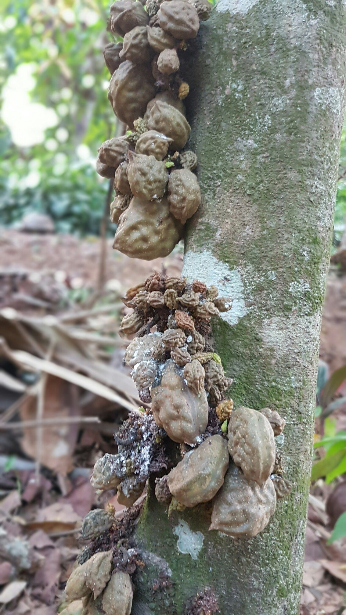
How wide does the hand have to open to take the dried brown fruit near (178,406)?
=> 1.6 inches
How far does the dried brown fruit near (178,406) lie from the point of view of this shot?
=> 16.6 inches
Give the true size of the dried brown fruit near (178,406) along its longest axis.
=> 2.4 inches
